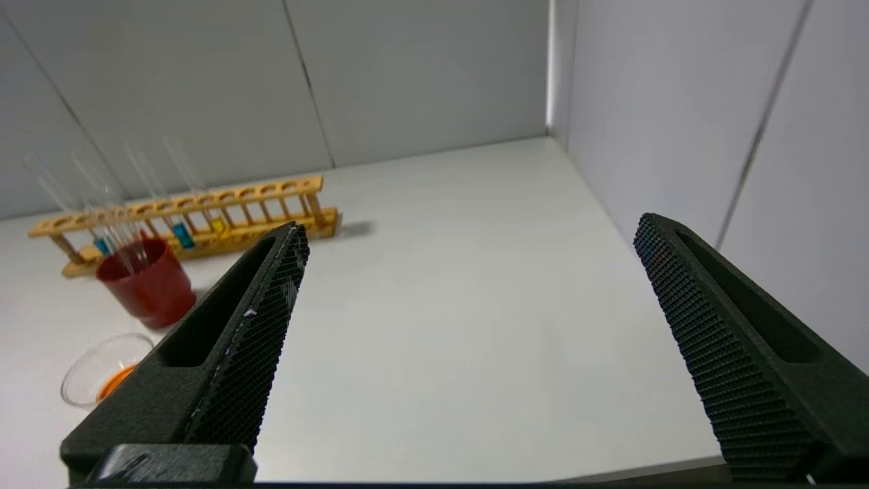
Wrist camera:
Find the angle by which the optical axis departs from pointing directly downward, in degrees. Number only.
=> 53
